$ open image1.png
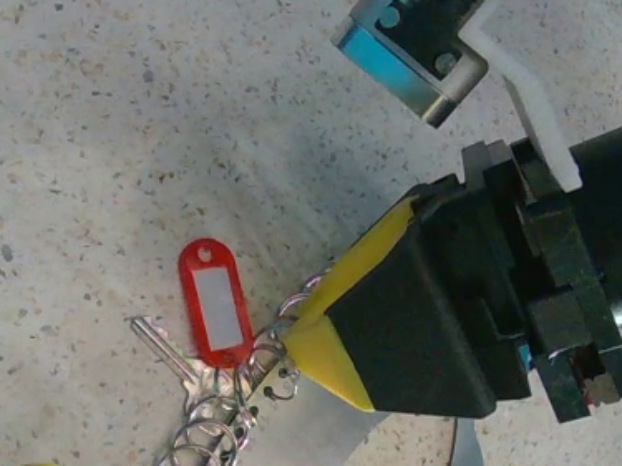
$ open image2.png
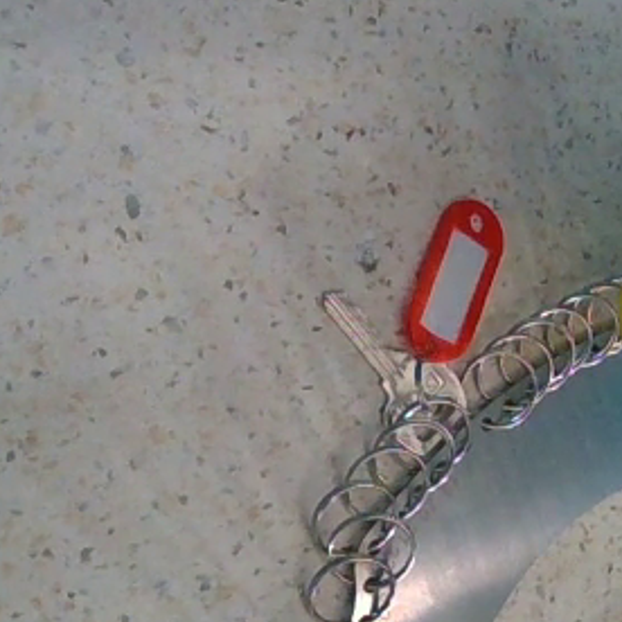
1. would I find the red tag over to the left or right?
Right
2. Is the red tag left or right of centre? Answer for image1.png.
Left
